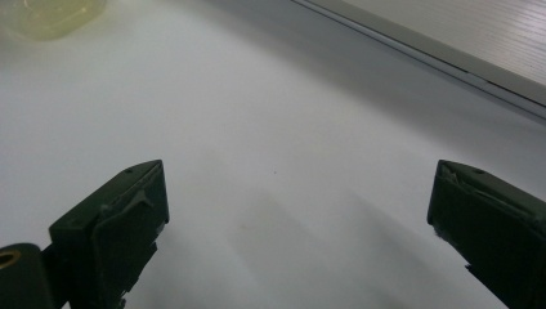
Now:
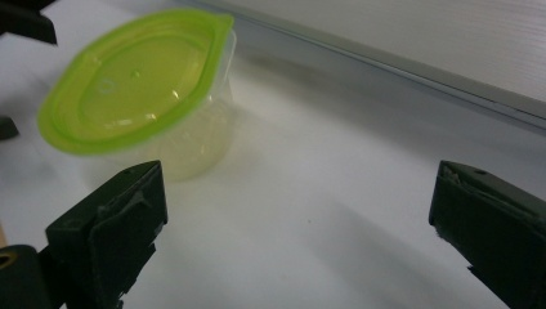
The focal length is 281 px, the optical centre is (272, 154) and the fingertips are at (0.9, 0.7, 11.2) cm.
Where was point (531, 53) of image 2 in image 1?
[506, 30]
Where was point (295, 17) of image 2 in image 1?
out of view
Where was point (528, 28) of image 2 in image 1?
[505, 8]
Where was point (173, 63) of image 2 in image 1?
out of view
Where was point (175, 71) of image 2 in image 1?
out of view
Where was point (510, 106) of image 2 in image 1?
[482, 77]
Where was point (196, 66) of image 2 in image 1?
out of view
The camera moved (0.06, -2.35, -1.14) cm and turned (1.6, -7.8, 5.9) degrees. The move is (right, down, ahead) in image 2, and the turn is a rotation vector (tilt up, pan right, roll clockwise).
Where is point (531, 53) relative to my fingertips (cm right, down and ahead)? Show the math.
In image 1: (506, 30)
Lens distortion: small
Corrected for the turn = (506, 30) rotated by (-1.6, 7.8, -5.9) degrees = (559, -5)
Parallax in y = -5 - 53 = -58 px
Pixels from centre = -5 - 154 = -159 px
Depth = (focal length * move down - pixels from centre * move ahead) / parallax = (281 * (-2.35) - (-159) * (-1.14)) / (-58) = (-660.35 - 181.26) / (-58) = -841.61 / (-58) = 14.5 cm
Right of the camera = (x - centre x) * depth / focal length = (531 - 272) * 14.5 / 281 = 13.4 cm
Down from the camera = (y - centre y) * depth / focal length = (53 - 154) * 14.5 / 281 = -5.2 cm
Offset = (right, down, depth) - fingertips = (13.4, -5.2, 14.5) - (0.9, 0.7, 11.2) = (12.5, -5.9, 3.3) cm
Between the fingers? no
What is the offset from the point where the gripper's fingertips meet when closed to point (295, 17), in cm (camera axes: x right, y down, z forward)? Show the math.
In image 1: out of view, so can't triangulate
Estimated depth ~ 21.3 cm
Right of the camera = (x - centre x) * depth / focal length = (295 - 272) * 21.3 / 281 = 1.7 cm
Down from the camera = (y - centre y) * depth / focal length = (17 - 154) * 21.3 / 281 = -10.4 cm
Offset = (right, down, depth) - fingertips = (1.7, -10.4, 21.3) - (0.9, 0.7, 11.2) = (0.8, -11.1, 10.1) cm
Between the fingers? no
